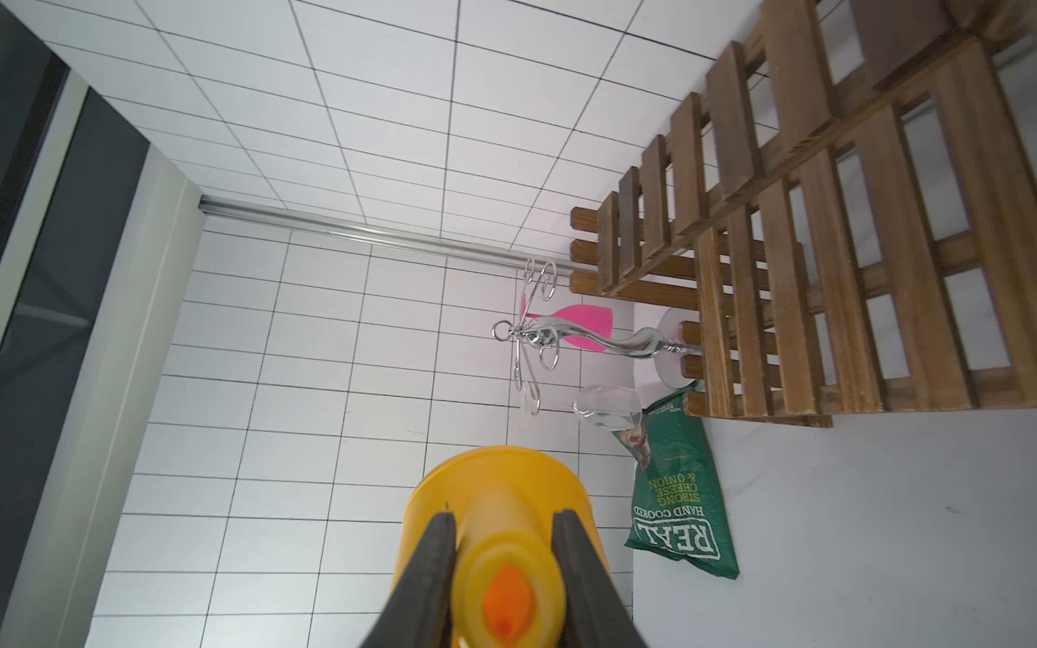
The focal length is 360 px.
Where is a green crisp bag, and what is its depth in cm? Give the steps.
Pixel: (678, 514)
Opposite edges: (632, 498), (717, 480)
Size in the image = sqrt((717 - 632)^2 + (498 - 480)^2) = 87 px
Physical size ≈ 13.7 cm
Depth = focal length * physical size / size in the image = 360 * 13.7 / 87 = 56.7 cm
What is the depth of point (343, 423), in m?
0.726
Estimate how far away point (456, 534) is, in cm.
8.6
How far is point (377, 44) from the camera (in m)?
0.383
